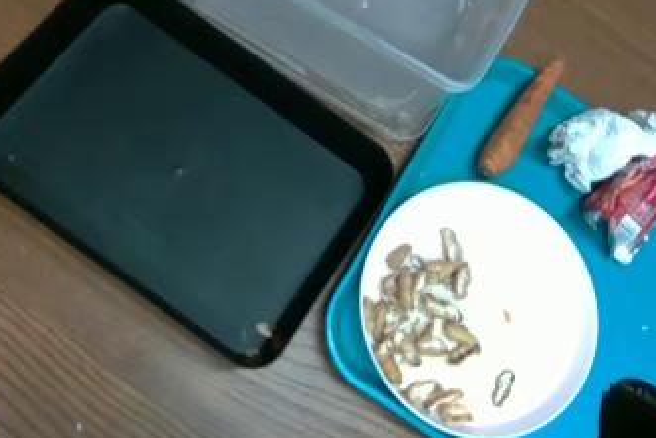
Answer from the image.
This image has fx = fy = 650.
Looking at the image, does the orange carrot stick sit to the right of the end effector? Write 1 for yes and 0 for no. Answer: 1
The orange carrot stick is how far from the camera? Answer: About 50.5 cm.
